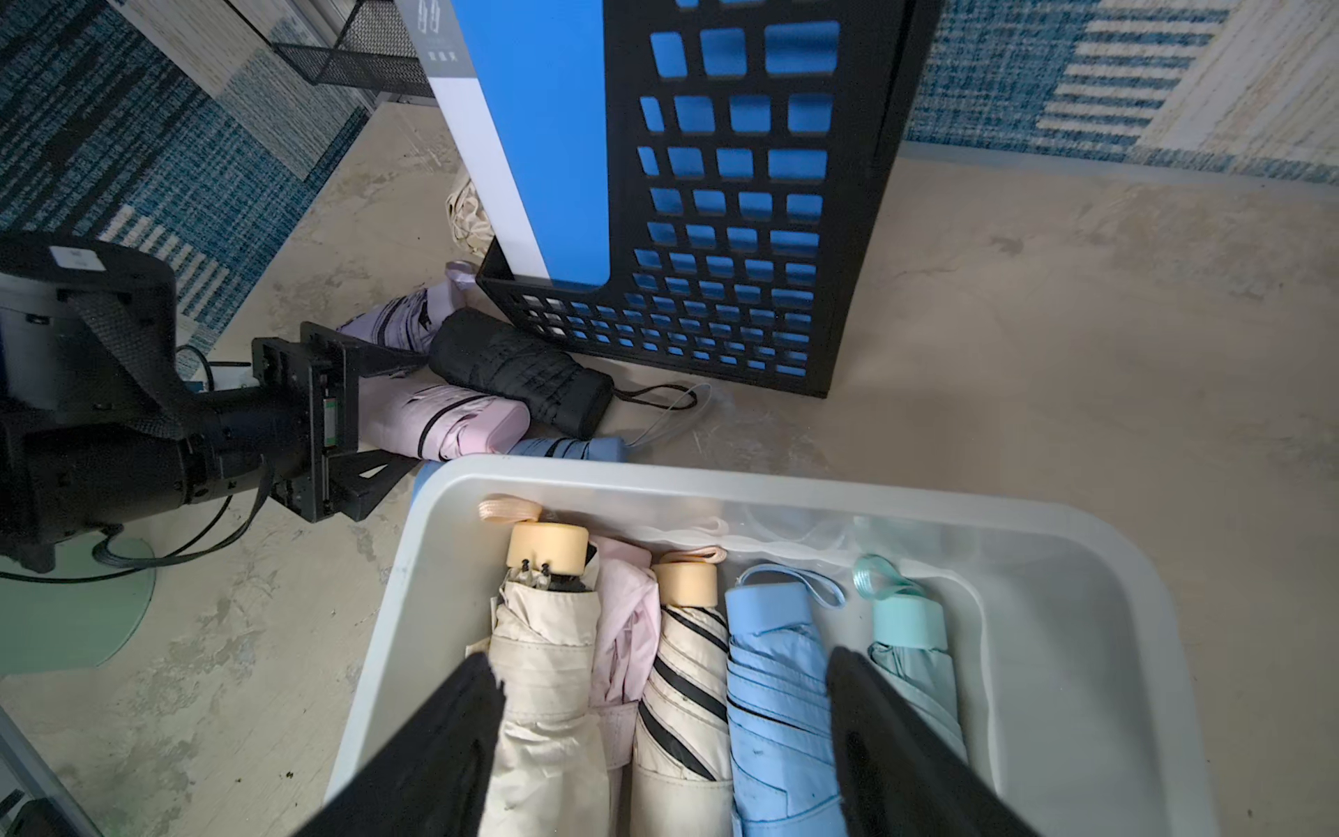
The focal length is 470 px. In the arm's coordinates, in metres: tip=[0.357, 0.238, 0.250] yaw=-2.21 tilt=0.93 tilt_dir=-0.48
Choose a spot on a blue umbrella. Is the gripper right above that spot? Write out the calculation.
Blue umbrella: pixel (788, 797)
Going straight down, the gripper lands at: (735, 666)
Offset right in the image ≈ 0.022 m
Offset up in the image ≈ -0.052 m
Image right, in the arm's axes = (cos(yaw), sin(yaw)) = (cos(-2.21), sin(-2.21)) = (-0.597, -0.803)
Image up, in the arm's axes = (-sin(yaw), cos(yaw)) = (0.803, -0.597)
Move = offset right * image right + offset up * image up = 0.022 * (-0.597, -0.803) + (-0.052) * (0.803, -0.597) = (-0.055, 0.013) m
Target = tip + move = (0.357, 0.238) + (-0.055, 0.013) = (0.302, 0.251) m
Distance to move = sqrt((-0.055)^2 + 0.013^2) = 0.057 m
Lined up (within 0.02 m)? 0.057 >= 0.02, so no
